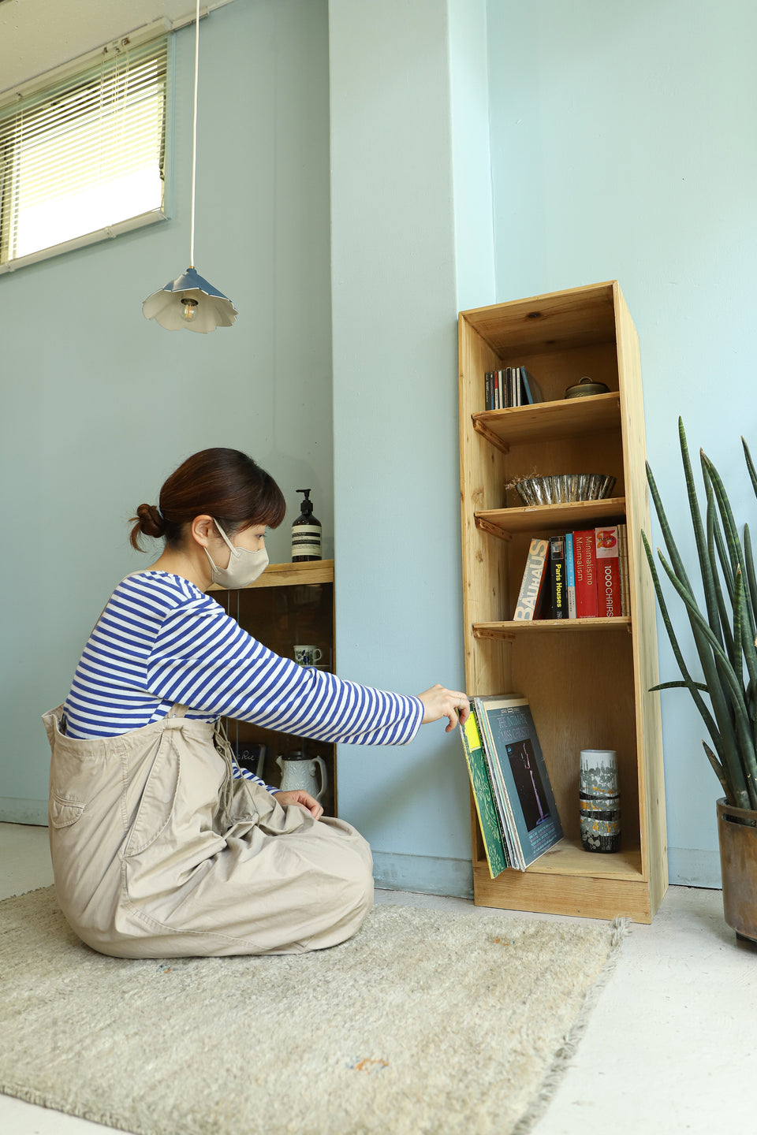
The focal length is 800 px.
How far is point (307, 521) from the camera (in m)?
2.498
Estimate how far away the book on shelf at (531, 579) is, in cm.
199.8
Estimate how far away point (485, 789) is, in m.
1.809
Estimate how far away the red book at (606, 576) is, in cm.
191.2
